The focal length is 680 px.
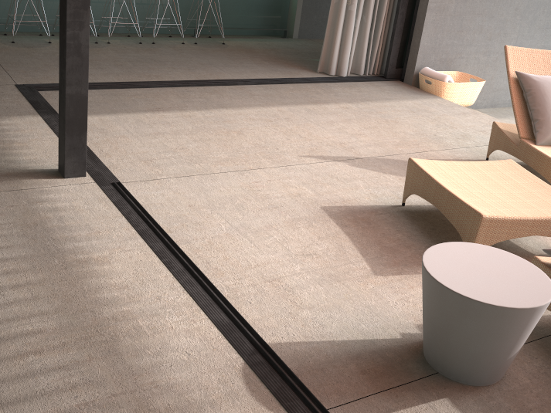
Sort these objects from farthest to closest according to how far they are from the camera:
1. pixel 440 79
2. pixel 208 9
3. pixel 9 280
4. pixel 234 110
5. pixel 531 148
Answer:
pixel 208 9
pixel 440 79
pixel 234 110
pixel 531 148
pixel 9 280

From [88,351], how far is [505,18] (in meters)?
6.38

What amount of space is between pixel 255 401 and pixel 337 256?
1.19 m

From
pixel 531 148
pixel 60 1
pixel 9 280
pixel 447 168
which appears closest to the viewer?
pixel 9 280

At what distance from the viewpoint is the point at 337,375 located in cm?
250

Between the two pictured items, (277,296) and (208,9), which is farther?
(208,9)

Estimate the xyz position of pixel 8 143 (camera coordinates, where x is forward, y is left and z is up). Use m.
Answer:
(4.11, 1.62, 0.39)

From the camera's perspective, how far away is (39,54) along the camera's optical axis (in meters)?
6.22

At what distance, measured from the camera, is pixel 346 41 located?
678cm

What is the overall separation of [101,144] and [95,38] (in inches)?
126

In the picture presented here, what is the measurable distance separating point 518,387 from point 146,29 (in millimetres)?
6261

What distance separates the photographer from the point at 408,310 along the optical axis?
2.97 metres

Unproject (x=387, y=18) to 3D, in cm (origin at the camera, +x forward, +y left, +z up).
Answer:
(698, -116, 195)

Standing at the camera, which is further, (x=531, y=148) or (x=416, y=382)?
(x=531, y=148)

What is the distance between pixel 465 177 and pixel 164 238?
1715 mm

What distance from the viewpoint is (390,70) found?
706 centimetres

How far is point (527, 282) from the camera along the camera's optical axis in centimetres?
249

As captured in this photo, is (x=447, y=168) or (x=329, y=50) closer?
(x=447, y=168)

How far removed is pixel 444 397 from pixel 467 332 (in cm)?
26

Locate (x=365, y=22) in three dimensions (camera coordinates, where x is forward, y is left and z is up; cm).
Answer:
(684, -91, 187)

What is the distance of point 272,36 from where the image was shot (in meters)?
8.54

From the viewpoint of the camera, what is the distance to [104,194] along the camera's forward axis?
11.8ft

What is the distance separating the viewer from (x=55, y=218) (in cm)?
328
